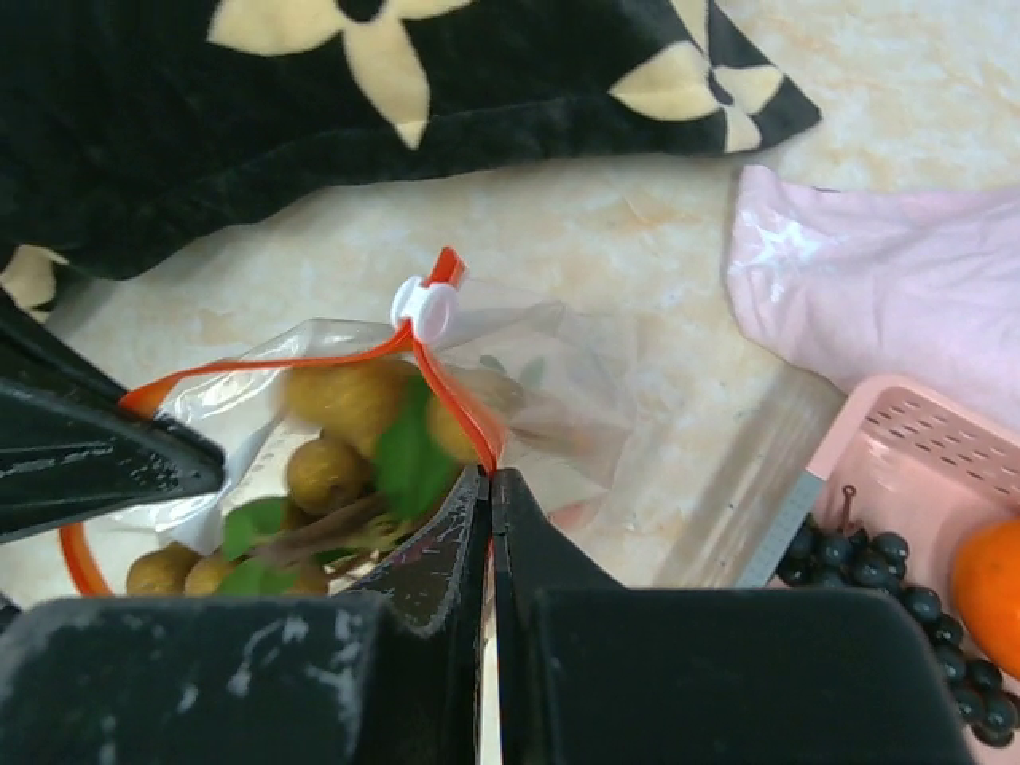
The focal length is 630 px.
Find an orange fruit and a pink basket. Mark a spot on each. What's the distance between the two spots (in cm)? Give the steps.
Orange fruit: pixel (985, 566), depth: about 32.2 cm
Pink basket: pixel (933, 470), depth: about 36.4 cm
Offset in the image plane: about 4.4 cm
Depth offset = 36.4 - 32.2 = 4.2 cm
Distance = sqrt(offset in the image plane^2 + depth offset^2) = sqrt(4.4^2 + 4.2^2) = 6.1 cm
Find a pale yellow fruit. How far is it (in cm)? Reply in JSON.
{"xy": [156, 572], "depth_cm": 20.4}
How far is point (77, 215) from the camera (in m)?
0.382
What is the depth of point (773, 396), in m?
0.390
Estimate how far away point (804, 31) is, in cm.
43.1
